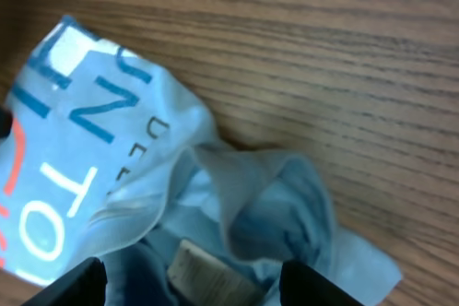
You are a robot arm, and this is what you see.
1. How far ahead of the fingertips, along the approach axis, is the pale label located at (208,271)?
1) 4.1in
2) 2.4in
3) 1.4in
3) 1.4in
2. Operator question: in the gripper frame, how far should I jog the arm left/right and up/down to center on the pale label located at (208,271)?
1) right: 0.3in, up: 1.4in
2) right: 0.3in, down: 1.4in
2) right: 0.3in, down: 1.4in
